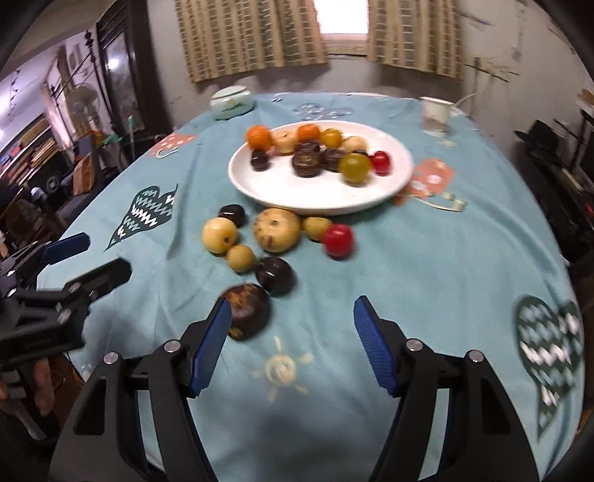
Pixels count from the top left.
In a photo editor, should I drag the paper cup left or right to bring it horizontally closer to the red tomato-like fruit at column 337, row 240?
left
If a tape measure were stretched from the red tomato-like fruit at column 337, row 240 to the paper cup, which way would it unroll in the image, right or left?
right
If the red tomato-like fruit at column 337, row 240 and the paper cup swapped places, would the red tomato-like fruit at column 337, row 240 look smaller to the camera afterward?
yes
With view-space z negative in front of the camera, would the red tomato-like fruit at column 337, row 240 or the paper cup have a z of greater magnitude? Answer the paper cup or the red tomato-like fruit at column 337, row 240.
the paper cup
